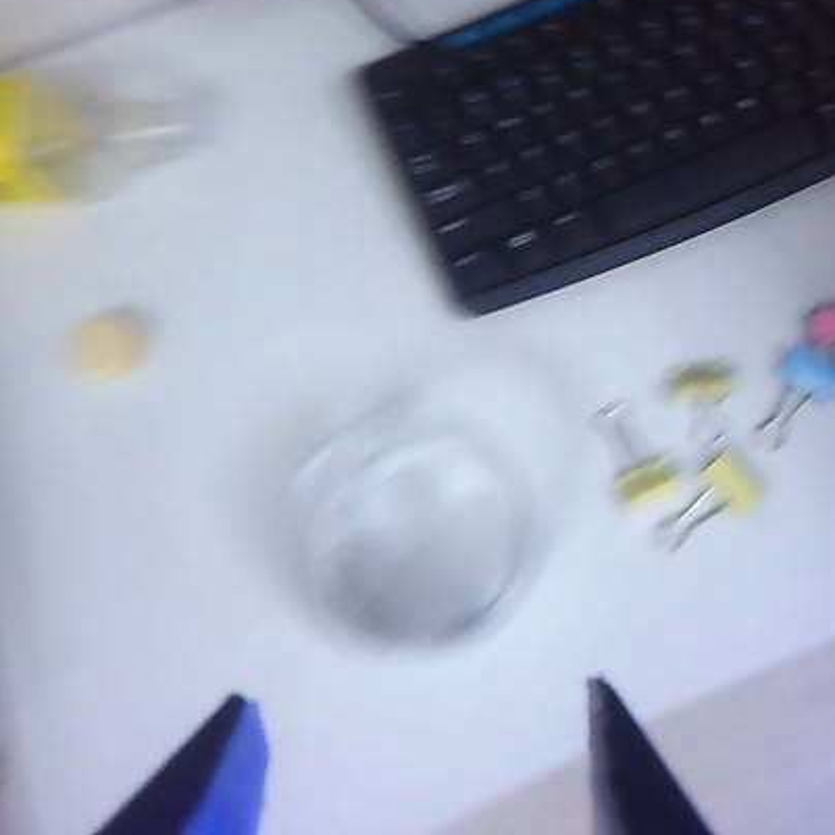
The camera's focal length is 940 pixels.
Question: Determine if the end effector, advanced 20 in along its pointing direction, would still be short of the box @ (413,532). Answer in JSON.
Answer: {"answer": false}

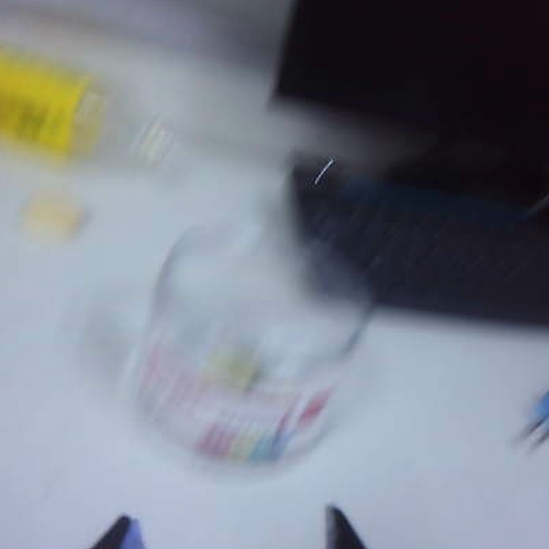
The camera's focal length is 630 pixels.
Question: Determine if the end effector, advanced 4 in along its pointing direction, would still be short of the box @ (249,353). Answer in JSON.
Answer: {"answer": true}

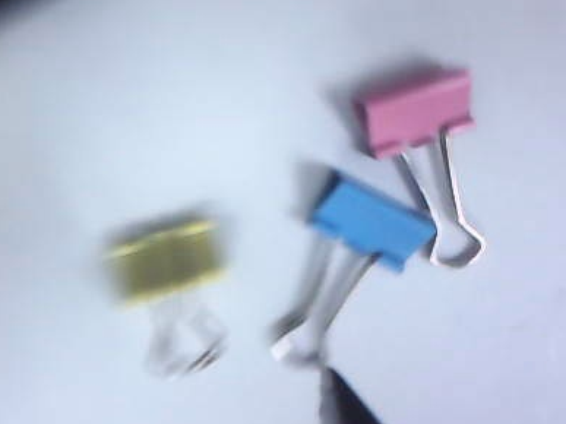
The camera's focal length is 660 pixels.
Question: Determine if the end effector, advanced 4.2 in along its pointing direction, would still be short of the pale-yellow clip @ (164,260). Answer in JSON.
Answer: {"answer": false}

